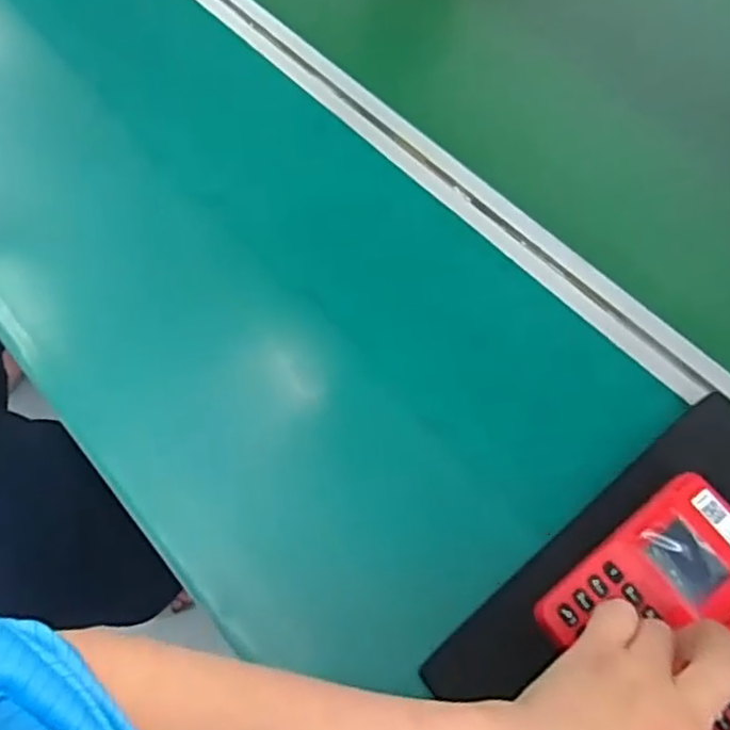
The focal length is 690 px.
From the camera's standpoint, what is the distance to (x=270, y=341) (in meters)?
0.50

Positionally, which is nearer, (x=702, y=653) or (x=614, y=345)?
(x=702, y=653)

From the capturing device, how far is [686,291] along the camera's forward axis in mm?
939

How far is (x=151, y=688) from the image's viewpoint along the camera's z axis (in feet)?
0.91

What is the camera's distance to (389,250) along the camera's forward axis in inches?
19.48

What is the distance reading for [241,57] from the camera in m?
0.54

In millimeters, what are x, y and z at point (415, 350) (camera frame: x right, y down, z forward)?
(33, -14, 493)

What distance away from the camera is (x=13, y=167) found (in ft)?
1.60

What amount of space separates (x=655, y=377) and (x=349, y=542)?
232 millimetres

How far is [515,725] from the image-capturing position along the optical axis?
0.931 feet

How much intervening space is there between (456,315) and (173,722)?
12.01 inches

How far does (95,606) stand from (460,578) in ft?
1.24

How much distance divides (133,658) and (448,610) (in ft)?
0.80

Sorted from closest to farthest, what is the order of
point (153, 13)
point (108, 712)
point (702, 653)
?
point (108, 712) < point (702, 653) < point (153, 13)

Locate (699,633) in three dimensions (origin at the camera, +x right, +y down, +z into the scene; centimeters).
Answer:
(14.5, 11.5, 32.9)

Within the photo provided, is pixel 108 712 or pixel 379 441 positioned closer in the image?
pixel 108 712

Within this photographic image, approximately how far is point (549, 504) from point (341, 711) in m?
0.23

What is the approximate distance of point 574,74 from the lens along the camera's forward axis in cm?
95.3

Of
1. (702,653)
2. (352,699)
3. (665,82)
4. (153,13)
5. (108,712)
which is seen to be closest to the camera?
(108,712)

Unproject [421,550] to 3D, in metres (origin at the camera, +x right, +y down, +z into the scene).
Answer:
(0.035, 0.121, 0.482)

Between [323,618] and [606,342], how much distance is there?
0.867ft

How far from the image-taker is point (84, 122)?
519 millimetres

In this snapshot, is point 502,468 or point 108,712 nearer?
point 108,712
